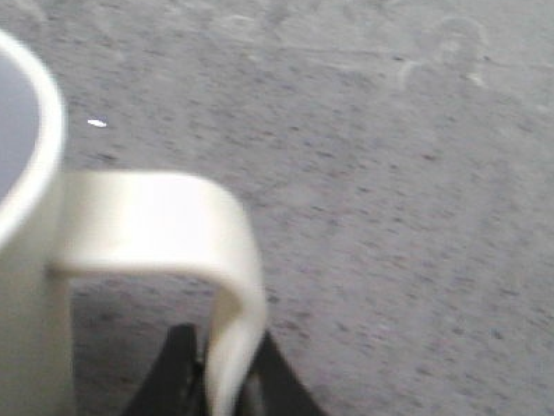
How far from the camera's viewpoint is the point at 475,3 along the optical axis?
393 mm

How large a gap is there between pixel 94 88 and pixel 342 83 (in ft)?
0.351

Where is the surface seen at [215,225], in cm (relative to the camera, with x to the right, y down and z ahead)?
(-0.8, 0.2, 8.9)

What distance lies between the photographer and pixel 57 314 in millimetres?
87

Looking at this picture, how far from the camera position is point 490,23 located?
375 mm

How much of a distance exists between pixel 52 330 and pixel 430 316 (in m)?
0.137

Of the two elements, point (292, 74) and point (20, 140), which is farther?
point (292, 74)

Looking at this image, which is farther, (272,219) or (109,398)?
(272,219)

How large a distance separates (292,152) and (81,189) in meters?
0.169

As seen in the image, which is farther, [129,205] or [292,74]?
[292,74]

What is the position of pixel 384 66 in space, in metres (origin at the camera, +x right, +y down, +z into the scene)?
(0.049, -0.065, 0.319)

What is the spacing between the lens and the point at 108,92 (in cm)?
26.8

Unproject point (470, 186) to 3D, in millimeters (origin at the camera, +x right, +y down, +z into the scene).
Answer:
(69, -8, 255)

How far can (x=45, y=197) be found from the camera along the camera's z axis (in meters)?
0.073

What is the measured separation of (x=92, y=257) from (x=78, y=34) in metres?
0.245

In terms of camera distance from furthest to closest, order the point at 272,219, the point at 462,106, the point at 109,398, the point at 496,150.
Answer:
the point at 462,106 → the point at 496,150 → the point at 272,219 → the point at 109,398

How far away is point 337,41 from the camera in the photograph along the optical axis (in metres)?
0.333

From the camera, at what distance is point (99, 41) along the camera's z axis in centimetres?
29.9

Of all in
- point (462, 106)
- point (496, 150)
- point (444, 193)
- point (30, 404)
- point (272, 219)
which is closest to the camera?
point (30, 404)

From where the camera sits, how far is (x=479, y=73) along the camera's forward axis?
32.7 centimetres

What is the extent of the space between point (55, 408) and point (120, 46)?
0.227 metres

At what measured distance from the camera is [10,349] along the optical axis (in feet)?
0.248

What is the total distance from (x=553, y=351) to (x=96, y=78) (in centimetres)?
19.1
